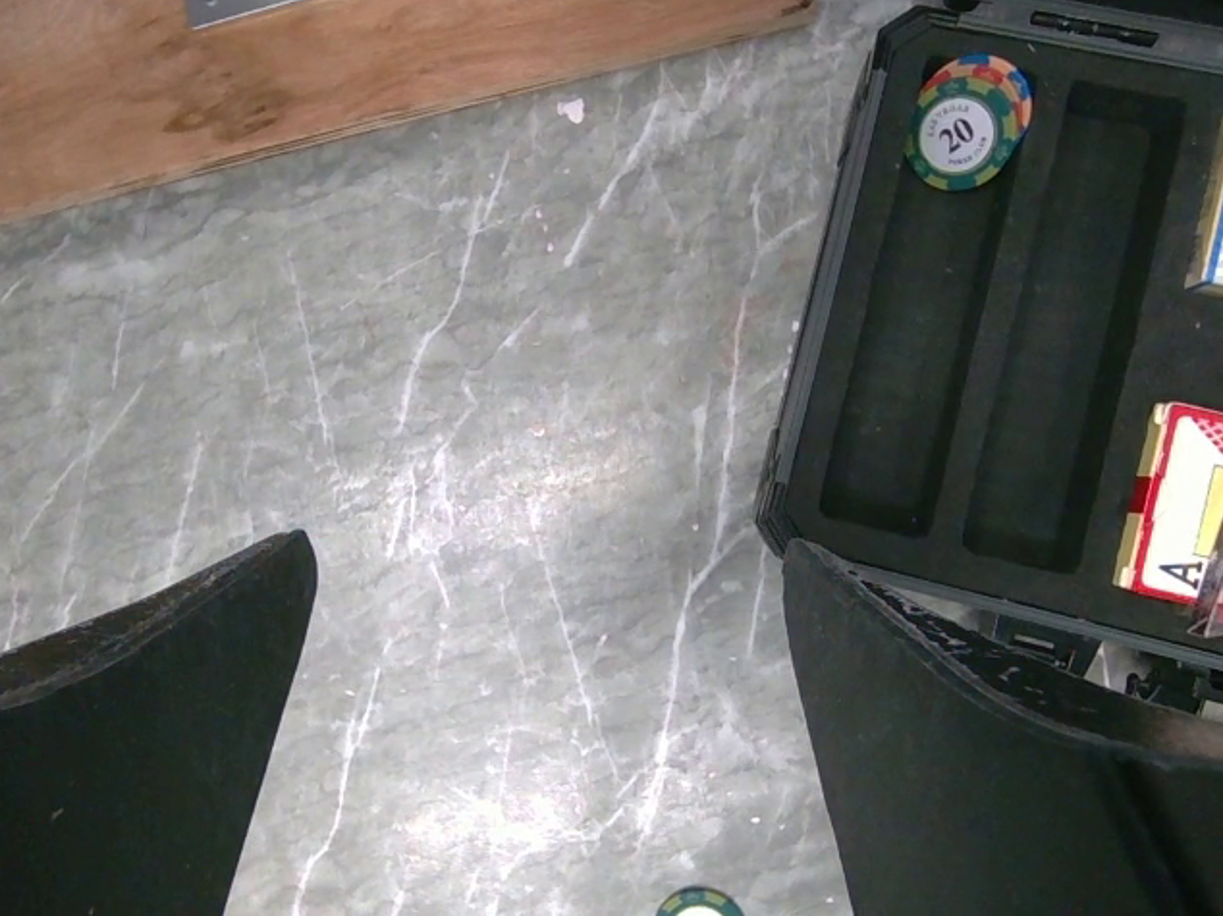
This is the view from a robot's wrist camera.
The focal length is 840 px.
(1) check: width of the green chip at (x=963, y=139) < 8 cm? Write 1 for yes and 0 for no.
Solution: 1
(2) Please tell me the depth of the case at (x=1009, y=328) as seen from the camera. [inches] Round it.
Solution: 12
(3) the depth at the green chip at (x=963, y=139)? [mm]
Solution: 304
